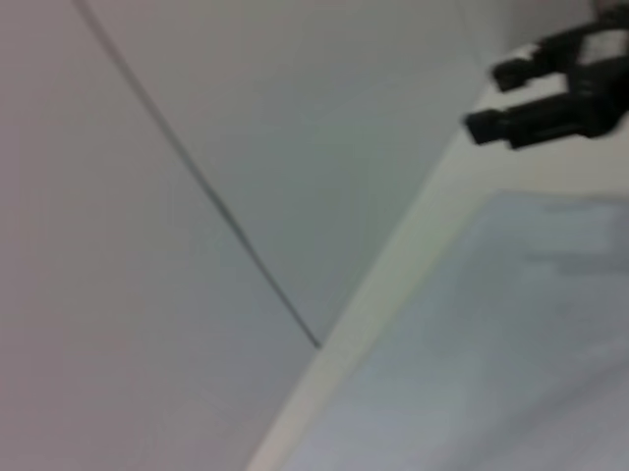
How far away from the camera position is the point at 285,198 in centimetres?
45.3

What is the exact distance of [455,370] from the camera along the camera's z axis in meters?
0.417

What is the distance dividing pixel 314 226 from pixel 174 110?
0.157 metres

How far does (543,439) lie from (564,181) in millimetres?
246

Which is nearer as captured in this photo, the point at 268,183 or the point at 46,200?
the point at 46,200

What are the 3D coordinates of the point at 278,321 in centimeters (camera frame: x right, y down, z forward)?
(-2.2, 6.4, 45.8)

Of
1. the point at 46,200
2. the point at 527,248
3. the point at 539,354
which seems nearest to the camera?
the point at 46,200

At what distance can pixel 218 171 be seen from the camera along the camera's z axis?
1.321 ft

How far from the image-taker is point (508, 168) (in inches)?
22.39

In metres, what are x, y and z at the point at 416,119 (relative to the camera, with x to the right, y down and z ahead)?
(0.107, -0.119, 0.596)

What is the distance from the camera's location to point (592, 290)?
411mm

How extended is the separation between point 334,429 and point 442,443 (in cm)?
8.4

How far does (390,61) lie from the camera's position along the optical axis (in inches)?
21.79

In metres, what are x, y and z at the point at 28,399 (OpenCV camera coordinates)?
(-0.150, 0.087, 0.323)

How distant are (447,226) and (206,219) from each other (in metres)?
0.244

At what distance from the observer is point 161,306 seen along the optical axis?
1.245ft

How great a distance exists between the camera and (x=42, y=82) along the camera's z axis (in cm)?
31.7

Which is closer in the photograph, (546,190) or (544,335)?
(544,335)

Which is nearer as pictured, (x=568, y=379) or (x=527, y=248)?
(x=568, y=379)

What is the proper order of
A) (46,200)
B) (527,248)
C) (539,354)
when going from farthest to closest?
(527,248), (539,354), (46,200)

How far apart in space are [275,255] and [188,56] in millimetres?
155

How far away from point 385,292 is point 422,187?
146 mm

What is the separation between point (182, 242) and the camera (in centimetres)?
38.7
